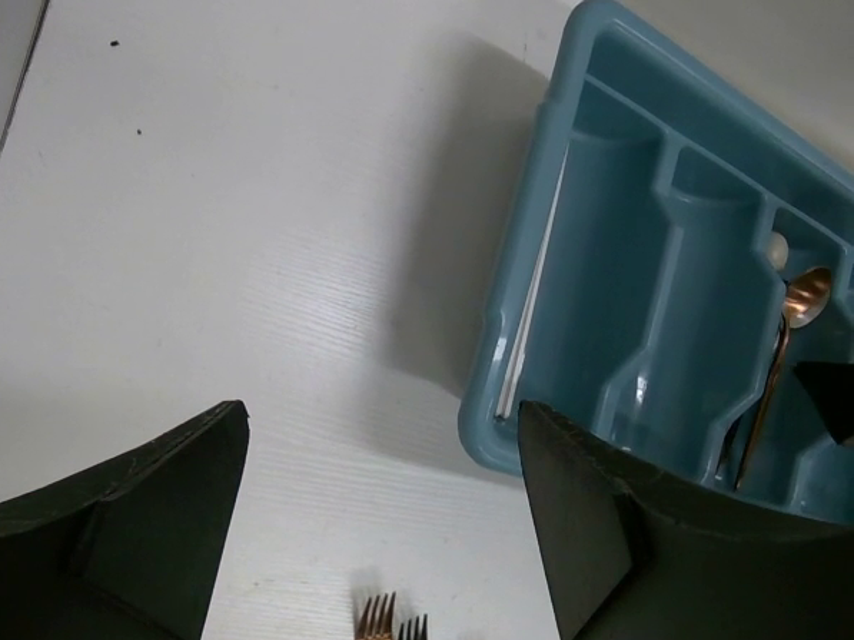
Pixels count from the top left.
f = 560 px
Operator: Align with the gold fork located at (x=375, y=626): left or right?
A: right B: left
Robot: B
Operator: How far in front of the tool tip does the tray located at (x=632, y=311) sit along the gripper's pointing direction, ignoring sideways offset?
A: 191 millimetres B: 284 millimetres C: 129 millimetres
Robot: A
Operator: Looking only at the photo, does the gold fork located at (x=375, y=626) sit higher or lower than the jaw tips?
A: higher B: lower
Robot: B
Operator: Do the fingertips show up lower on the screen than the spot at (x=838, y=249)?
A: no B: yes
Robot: B
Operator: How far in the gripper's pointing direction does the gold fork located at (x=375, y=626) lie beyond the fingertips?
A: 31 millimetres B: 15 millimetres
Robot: B
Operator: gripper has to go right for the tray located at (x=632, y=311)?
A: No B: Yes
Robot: B
